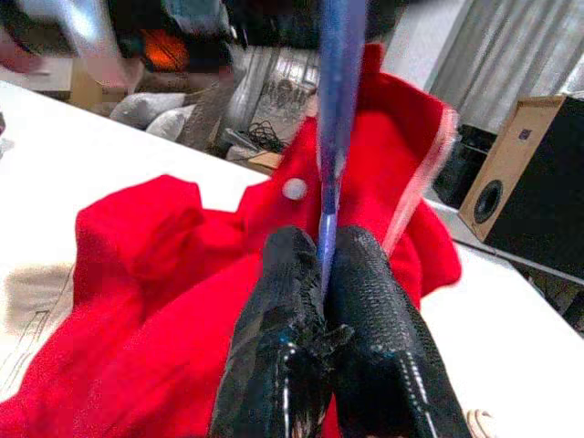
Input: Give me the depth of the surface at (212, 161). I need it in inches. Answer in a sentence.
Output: Relative to the camera, the surface at (212, 161) sits at a depth of 30.1 in.
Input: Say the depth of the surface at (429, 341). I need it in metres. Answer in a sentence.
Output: The surface at (429, 341) has a depth from the camera of 0.060 m.
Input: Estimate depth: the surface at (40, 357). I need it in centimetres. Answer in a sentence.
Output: In this image, the depth of the surface at (40, 357) is roughly 20.0 cm.
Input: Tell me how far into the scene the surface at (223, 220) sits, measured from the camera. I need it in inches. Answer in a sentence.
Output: In this image, the depth of the surface at (223, 220) is roughly 15.4 in.
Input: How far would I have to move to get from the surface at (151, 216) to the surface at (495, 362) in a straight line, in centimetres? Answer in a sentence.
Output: Measured point to point, the surface at (151, 216) and the surface at (495, 362) are 39.0 cm apart.
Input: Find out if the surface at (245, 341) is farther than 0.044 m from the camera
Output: Yes
